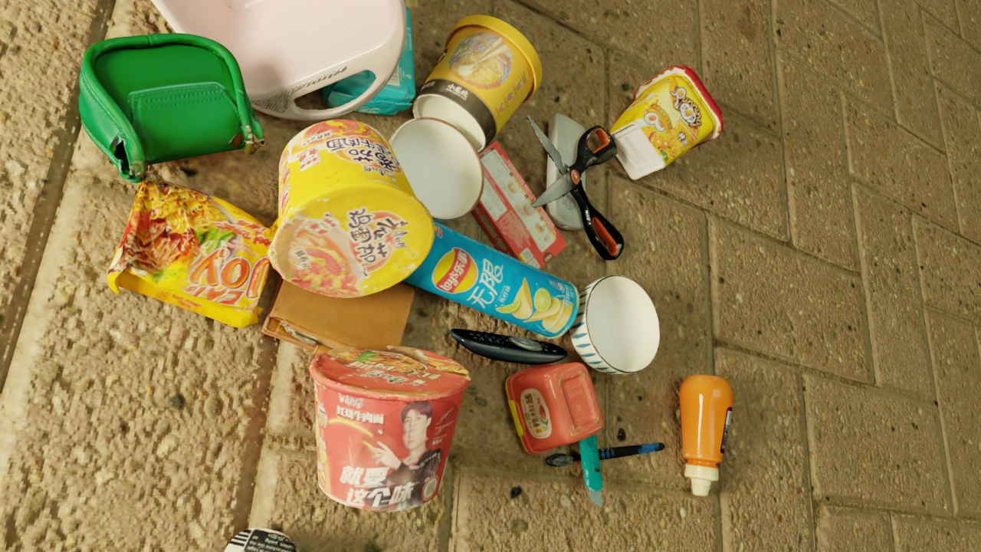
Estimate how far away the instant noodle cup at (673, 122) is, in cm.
96.0
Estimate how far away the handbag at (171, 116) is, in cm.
60.5
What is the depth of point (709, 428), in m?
0.855
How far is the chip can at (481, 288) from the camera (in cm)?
74.5
